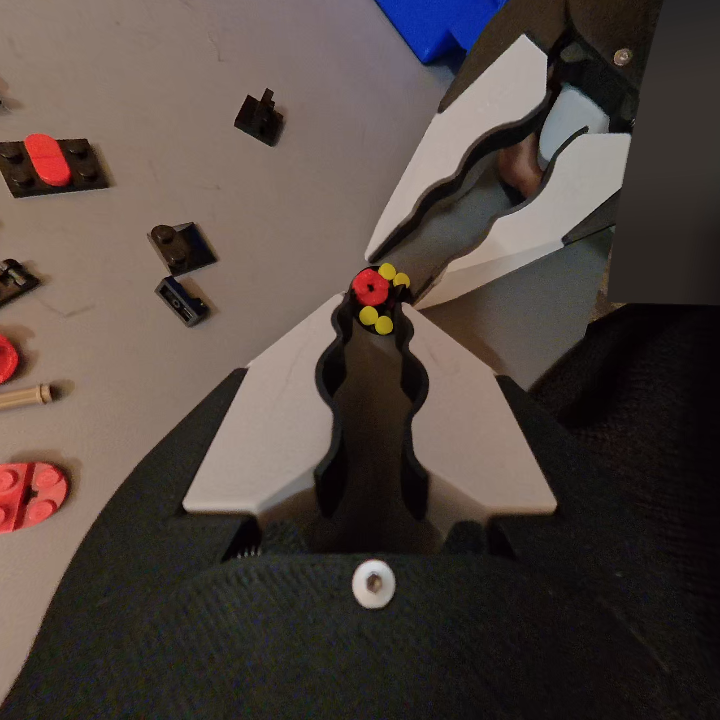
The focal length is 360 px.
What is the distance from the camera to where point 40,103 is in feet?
0.389

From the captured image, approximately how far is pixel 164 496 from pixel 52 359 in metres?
0.072

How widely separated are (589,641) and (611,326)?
0.227 m

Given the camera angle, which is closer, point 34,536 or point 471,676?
point 471,676

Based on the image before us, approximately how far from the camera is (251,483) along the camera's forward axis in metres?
0.070

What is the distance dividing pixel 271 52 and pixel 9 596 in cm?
21.5

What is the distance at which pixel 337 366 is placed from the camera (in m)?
0.106

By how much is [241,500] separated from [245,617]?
2.1 centimetres

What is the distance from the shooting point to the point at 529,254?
13.3 cm

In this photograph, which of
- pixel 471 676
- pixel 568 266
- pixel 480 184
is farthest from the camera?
pixel 568 266

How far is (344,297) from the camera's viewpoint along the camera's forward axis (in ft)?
0.424

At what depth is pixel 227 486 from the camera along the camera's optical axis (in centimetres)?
7.0

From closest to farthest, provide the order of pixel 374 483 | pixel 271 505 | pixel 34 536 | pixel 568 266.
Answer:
pixel 271 505
pixel 34 536
pixel 374 483
pixel 568 266

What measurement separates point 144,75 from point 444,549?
18.3cm

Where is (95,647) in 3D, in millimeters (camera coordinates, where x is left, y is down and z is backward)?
(34, 37, -52)

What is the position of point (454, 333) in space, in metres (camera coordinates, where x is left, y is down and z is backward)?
(-0.048, -0.014, -0.179)

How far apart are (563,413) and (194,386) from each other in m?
0.174

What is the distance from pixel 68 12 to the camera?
0.414 ft

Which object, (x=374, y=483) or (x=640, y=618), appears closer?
(x=640, y=618)

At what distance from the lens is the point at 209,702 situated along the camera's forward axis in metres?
0.044

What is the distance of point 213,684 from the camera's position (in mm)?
45

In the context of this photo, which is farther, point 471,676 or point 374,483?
point 374,483

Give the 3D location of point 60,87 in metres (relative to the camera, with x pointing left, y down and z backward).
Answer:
(0.100, -0.092, -0.122)
